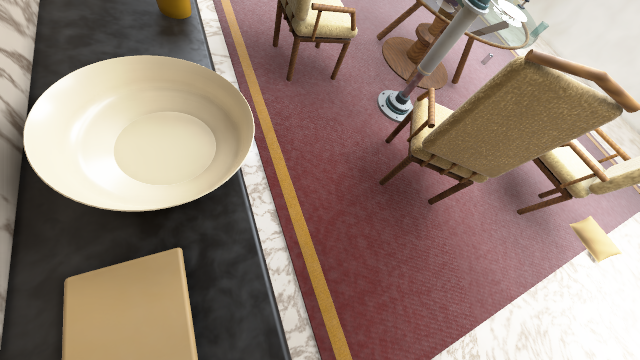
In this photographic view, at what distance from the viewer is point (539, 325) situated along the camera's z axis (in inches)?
63.14

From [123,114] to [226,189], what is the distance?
0.275 metres

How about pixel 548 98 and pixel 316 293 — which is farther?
pixel 316 293

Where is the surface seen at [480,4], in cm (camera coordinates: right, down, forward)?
(94.7, -103.5, 137.3)

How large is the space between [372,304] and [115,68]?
1.463 m

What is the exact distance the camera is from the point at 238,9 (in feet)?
7.155

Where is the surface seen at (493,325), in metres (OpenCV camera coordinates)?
(1.123, 0.942, 1.507)

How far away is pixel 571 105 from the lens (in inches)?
35.23

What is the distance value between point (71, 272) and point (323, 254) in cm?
112.7

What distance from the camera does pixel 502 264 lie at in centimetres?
172.5

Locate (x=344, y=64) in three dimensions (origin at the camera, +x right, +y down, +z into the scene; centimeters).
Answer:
(23.8, -112.4, 226.6)

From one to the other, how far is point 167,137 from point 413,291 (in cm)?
151.6

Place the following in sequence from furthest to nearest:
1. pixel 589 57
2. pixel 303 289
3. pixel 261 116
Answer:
pixel 589 57
pixel 261 116
pixel 303 289

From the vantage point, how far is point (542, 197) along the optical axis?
218.2cm

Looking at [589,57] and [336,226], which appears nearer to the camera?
[336,226]

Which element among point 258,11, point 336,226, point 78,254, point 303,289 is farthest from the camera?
point 258,11

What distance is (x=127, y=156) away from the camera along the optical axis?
1.570 feet

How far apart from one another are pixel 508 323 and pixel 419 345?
732mm

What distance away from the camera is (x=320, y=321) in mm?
1220

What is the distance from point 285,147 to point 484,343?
177.8 centimetres

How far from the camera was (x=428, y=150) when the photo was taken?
4.210 feet

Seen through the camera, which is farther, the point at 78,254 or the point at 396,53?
the point at 396,53

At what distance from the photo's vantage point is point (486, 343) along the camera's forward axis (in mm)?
1440
